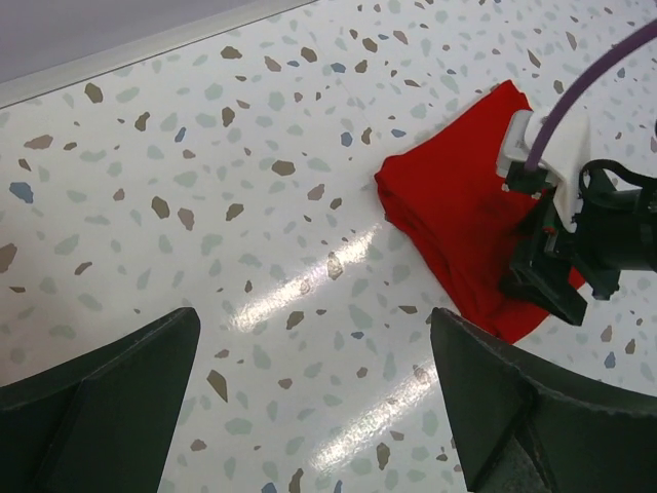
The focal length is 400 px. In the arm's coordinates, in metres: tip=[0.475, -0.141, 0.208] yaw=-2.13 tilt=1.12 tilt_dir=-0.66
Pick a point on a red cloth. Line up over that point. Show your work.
Red cloth: pixel (441, 194)
Going straight down, the gripper lands at: (276, 341)
Offset right in the image ≈ 0.157 m
Offset up in the image ≈ 0.142 m
Image right, in the arm's axes = (cos(yaw), sin(yaw)) = (cos(-2.13), sin(-2.13)) = (-0.531, -0.848)
Image up, in the arm's axes = (-sin(yaw), cos(yaw)) = (0.848, -0.531)
Move = offset right · image right + offset up · image up = 0.157 · (-0.531, -0.848) + 0.142 · (0.848, -0.531) = (0.037, -0.209) m
Goal = tip + move = (0.475, -0.141) + (0.037, -0.209) = (0.512, -0.350) m
Distance to move = √(0.037² + (-0.209)²) = 0.212 m
Lined up before the move (within 0.02 m)? 0.212 ≥ 0.02, so no
